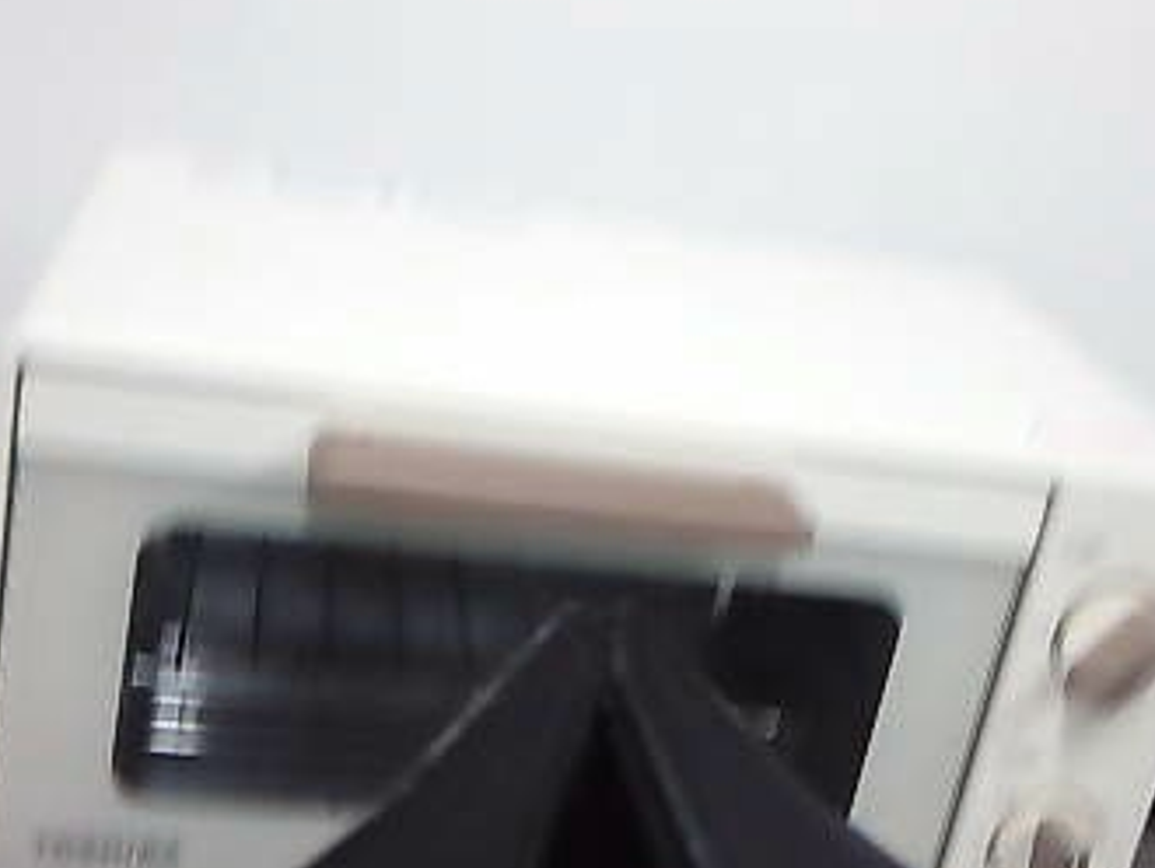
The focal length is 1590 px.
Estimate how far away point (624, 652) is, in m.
0.120
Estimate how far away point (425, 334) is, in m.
0.451
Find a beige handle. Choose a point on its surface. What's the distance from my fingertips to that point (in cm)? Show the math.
Where the fingertips would meet: at (609, 719), depth ≈ 12.3 cm
Beige handle: at (355, 474), depth ≈ 41.5 cm
Forward = object depth − fingertip depth = 41.5 − 12.3 = 29.2 cm
Right of the fingertips ≈ -6.4 cm
Down from the fingertips ≈ 0.6 cm
Distance = √(forward² + right² + down²) = √(29.2² + (-6.4)² + 0.6²) = 29.9 cm
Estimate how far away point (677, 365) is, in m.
0.468
